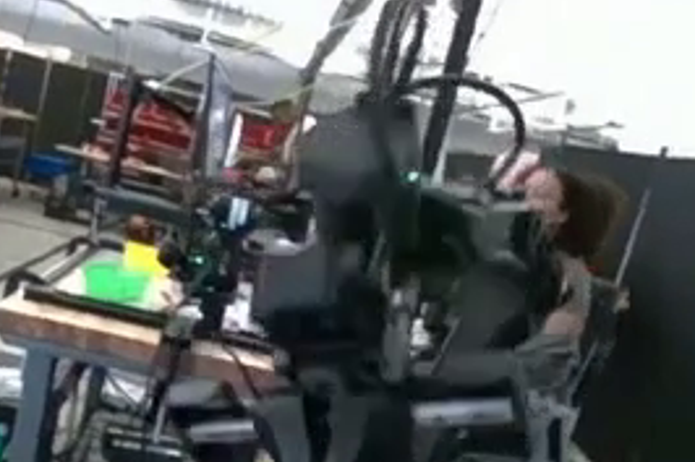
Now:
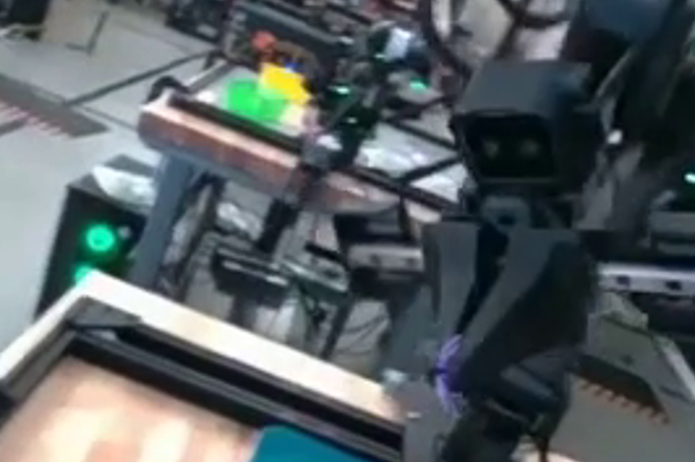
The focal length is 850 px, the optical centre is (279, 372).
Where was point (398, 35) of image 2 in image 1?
[237, 204]
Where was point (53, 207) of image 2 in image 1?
out of view
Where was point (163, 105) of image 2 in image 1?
[18, 300]
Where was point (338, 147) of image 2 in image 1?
[201, 316]
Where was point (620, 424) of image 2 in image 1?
out of view
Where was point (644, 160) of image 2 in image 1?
moved
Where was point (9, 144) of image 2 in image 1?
out of view
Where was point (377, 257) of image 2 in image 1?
moved
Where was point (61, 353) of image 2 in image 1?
out of view
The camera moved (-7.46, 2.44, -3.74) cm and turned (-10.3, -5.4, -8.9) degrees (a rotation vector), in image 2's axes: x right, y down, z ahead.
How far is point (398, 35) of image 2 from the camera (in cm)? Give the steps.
Same point in image 1: (237, 204)
Lens distortion: small
Corrected for the turn = (237, 204) rotated by (10.3, 5.4, 8.9) degrees = (357, 39)
Shift in x = 357 - 398 = -41 px
Pixels from centre = 357 - 279 = 78 px
Depth = (focal length * move right - pixels from centre * move ahead) / shift = (850 * (-7.46) - 78 * (-3.74)) / (-41) = (-6341 - (-291.72)) / (-41) = -6049.28 / (-41) = 147.5 cm
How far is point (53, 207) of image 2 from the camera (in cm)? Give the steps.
Same point in image 1: out of view, so can't triangulate
Estimated depth ≈ 342.8 cm
